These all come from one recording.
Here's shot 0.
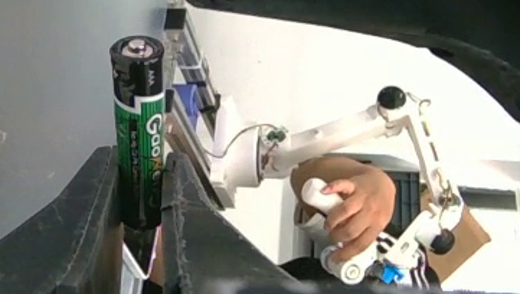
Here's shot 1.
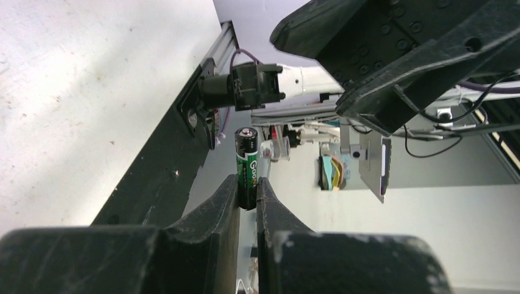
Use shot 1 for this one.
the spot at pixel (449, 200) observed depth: 2.586 m
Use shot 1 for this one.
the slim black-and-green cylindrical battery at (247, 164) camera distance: 0.120 m
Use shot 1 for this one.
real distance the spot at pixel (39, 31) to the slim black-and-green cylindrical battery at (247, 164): 0.236 m
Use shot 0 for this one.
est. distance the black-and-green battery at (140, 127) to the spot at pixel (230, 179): 0.893 m
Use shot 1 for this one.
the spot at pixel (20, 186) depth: 0.201 m
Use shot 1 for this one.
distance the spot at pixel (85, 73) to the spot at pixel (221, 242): 0.281 m
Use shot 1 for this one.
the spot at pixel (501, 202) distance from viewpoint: 2.518 m
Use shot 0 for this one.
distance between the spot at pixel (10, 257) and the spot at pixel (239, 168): 0.920 m
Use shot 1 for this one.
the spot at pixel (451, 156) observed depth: 2.831 m
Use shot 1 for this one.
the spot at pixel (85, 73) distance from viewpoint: 0.267 m
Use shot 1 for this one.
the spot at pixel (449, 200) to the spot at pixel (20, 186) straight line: 3.186 m
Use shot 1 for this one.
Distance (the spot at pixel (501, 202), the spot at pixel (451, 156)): 0.590 m
